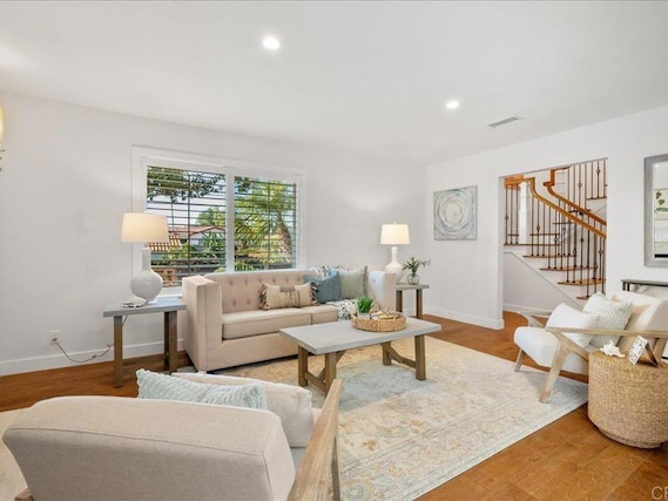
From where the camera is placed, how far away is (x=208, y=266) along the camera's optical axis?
160 inches

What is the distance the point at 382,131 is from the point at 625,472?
142 inches

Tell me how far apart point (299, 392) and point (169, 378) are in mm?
413

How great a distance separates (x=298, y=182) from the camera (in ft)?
15.5

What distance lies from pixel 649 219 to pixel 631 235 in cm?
21

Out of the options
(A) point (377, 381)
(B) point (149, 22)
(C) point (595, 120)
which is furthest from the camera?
(C) point (595, 120)

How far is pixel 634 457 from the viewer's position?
1932 mm

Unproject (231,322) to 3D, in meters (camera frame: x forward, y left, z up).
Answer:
(3.24, 0.94, -0.66)

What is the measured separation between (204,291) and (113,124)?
2.02 m

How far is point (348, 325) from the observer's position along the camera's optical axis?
3040 mm

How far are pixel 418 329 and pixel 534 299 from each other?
3955 mm

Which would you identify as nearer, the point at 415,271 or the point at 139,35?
the point at 139,35

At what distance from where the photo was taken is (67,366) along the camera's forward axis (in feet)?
10.9

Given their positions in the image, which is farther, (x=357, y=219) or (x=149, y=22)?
(x=357, y=219)

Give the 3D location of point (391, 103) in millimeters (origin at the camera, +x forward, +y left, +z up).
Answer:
(3334, -550, 1400)

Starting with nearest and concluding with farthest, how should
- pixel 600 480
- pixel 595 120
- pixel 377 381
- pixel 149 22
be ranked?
pixel 600 480, pixel 149 22, pixel 377 381, pixel 595 120

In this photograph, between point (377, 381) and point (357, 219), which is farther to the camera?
point (357, 219)

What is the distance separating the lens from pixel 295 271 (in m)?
4.33

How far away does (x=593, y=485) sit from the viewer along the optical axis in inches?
67.4

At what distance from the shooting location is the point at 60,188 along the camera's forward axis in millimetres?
3333

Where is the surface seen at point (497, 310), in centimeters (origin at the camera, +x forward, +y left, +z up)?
(482, -226, -83)

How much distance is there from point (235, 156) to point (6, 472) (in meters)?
3.37

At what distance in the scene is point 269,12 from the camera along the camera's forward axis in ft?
6.67
